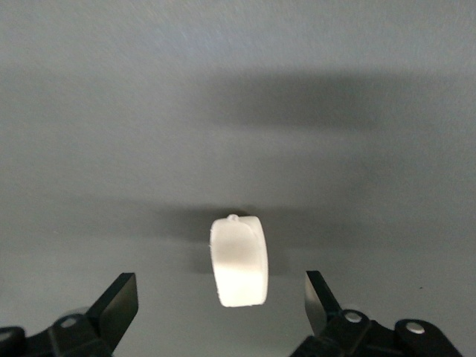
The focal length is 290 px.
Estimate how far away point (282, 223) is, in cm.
21.7
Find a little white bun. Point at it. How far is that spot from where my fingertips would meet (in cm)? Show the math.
Where the fingertips would meet: at (222, 290), depth: about 16.4 cm
Little white bun: at (239, 262), depth: about 19.8 cm
Ahead = object depth - fingertip depth = 19.8 - 16.4 = 3.4 cm
Right of the fingertips: about 1.0 cm
Down from the fingertips: about -0.7 cm
Straight-line distance = sqrt(ahead^2 + right^2 + down^2) = sqrt(3.4^2 + 1.0^2 + (-0.7)^2) = 3.6 cm
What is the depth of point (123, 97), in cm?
18.3
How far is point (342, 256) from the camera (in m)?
0.225
